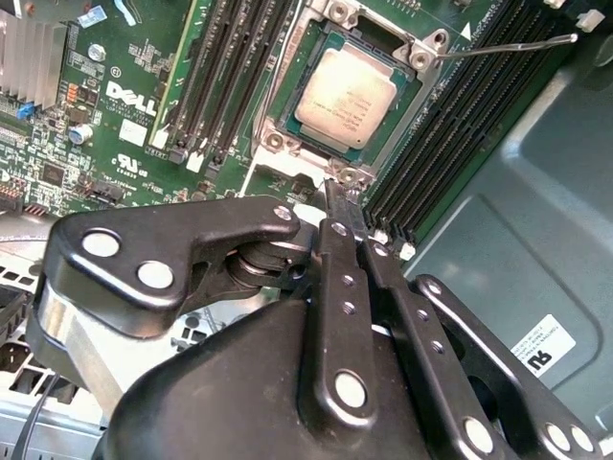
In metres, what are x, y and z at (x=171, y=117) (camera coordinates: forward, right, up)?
(0.193, -0.068, 0.057)

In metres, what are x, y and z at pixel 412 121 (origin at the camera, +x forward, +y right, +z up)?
(0.207, 0.059, 0.058)

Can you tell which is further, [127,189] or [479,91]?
[127,189]

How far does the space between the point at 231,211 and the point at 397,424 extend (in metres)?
0.062

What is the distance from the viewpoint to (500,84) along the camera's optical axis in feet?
0.644

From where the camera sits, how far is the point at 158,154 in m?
0.215

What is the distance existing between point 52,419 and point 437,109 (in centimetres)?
27.2

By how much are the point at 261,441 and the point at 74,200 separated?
0.226 meters

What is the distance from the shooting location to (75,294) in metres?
0.066

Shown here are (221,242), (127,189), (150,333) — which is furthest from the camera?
(127,189)

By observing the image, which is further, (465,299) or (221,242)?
(465,299)

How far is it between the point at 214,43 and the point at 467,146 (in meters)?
0.145

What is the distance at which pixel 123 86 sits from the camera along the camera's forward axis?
0.640 feet

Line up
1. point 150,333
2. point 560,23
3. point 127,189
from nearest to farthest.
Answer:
point 150,333
point 560,23
point 127,189

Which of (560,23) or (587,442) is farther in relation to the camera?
(560,23)

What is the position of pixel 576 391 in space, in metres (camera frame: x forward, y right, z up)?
(0.129, 0.093, -0.056)

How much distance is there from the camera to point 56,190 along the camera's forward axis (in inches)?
8.86

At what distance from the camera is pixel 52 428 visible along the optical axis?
212mm

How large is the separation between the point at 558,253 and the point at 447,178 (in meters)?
0.079

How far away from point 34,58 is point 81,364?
173mm

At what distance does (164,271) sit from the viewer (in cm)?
7.0

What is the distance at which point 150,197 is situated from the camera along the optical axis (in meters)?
0.229

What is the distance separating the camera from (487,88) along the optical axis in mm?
197
